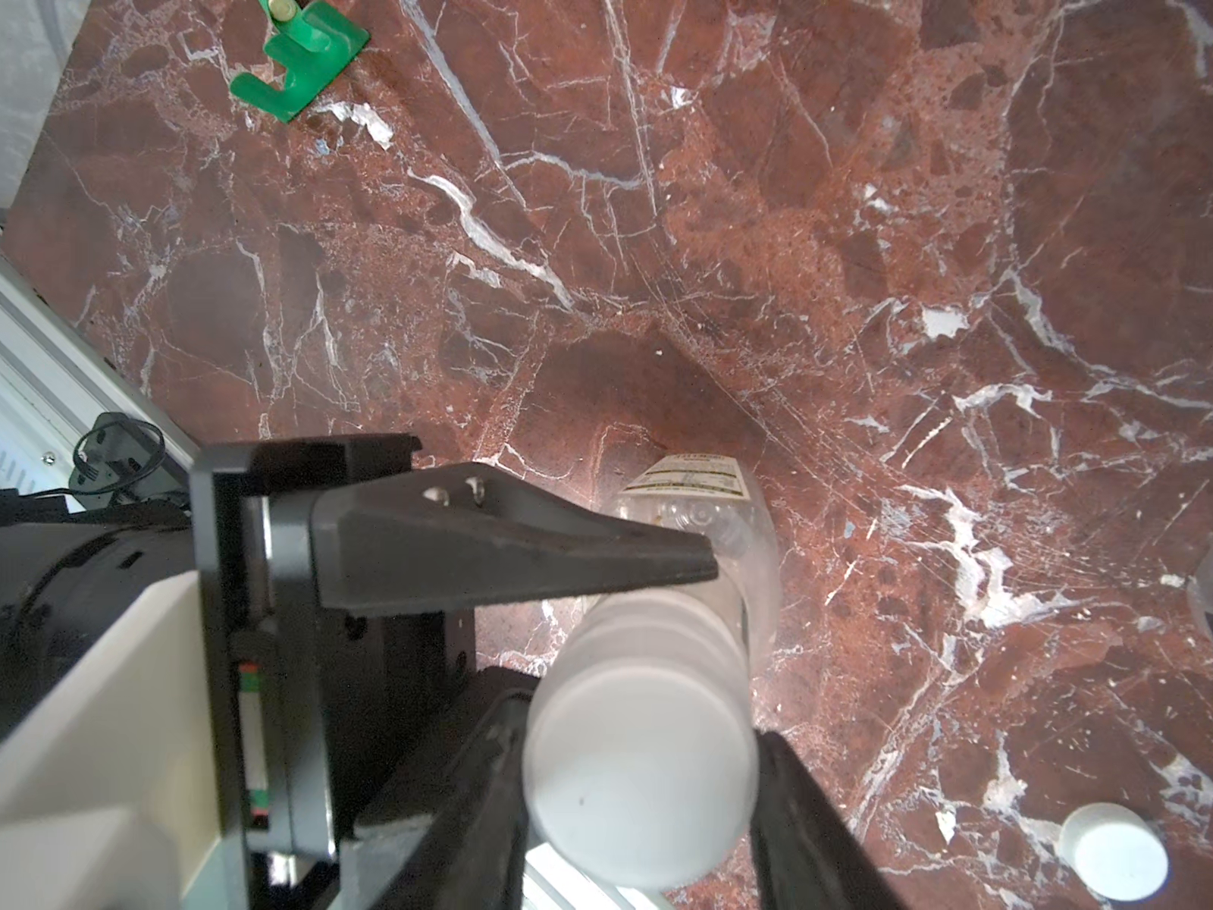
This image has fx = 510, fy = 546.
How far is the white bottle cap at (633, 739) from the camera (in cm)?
8.3
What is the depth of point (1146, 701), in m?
0.252
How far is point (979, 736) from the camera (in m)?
0.269
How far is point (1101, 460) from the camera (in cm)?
24.6
